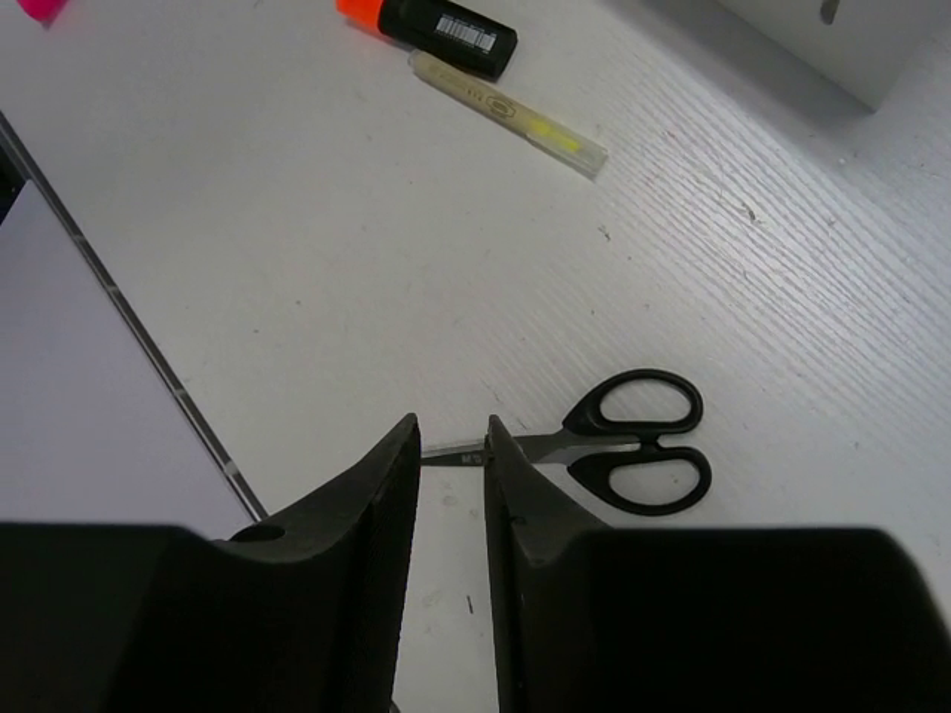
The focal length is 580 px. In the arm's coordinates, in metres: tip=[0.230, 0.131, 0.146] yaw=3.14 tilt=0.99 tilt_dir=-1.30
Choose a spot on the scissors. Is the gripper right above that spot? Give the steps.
Scissors: at (592, 444)
Where the gripper would land: (569, 414)
Error right in the picture ≈ 0.010 m
Error up in the picture ≈ -0.014 m
Picture right, in the arm's axes = (cos(yaw), sin(yaw)) = (cos(3.14), sin(3.14)) = (-1.000, 0.002)
Picture up, in the arm's axes = (-sin(yaw), cos(yaw)) = (-0.002, -1.000)
Move = error right × picture right + error up × picture up = 0.010 × (-1.000, 0.002) + (-0.014) × (-0.002, -1.000) = (-0.010, 0.014) m
Goal = tip + move = (0.230, 0.131) + (-0.010, 0.014) = (0.220, 0.145) m
Distance to move = √((-0.010)² + 0.014²) = 0.017 m
Lined up (within 0.02 m)? 0.017 < 0.02, so yes
